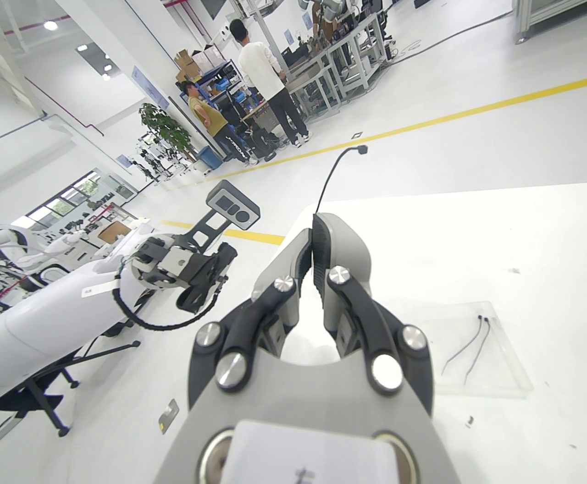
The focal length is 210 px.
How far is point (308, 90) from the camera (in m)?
3.76
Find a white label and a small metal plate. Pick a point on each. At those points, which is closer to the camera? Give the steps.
White label: at (266, 453), depth ≈ 4.4 cm
Small metal plate: at (172, 410), depth ≈ 128.9 cm
Depths: 4.4 < 128.9
Closer to the camera: white label
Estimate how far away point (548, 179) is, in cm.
104.2
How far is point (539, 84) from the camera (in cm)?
150.8
